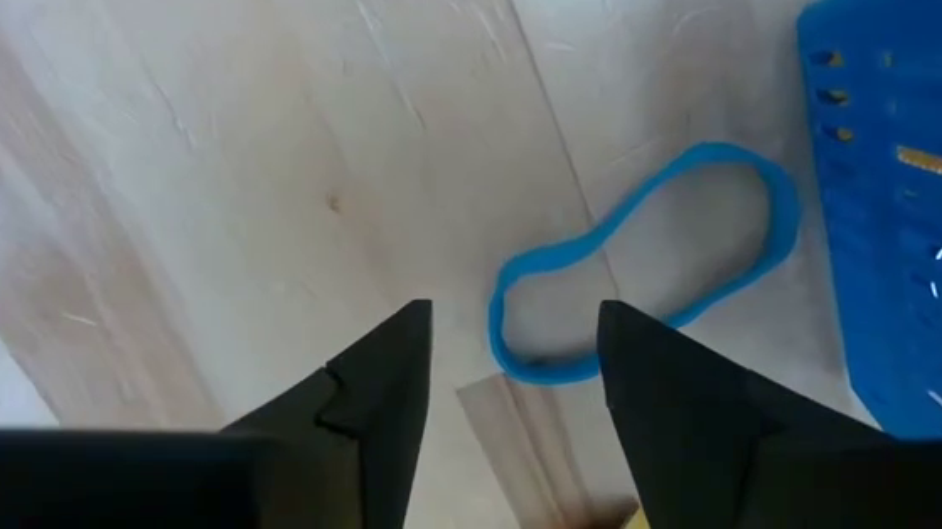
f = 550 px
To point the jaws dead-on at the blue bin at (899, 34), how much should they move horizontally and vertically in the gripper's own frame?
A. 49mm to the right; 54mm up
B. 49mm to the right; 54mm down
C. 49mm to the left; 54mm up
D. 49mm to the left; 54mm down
A
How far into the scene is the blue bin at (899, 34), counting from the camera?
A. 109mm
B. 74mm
B
